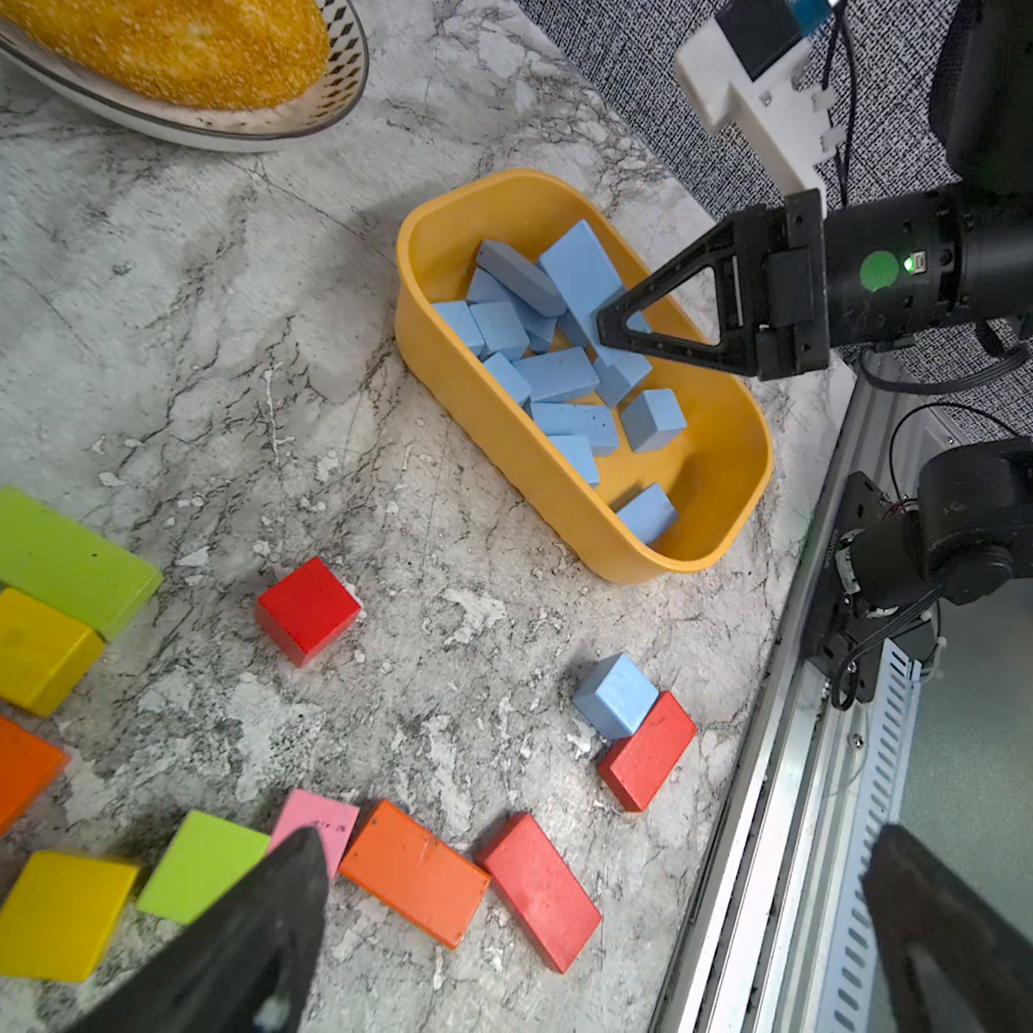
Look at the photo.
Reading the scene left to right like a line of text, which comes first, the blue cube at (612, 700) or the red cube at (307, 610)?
The red cube

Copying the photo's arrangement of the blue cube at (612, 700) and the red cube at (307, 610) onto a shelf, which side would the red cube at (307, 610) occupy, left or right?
Left

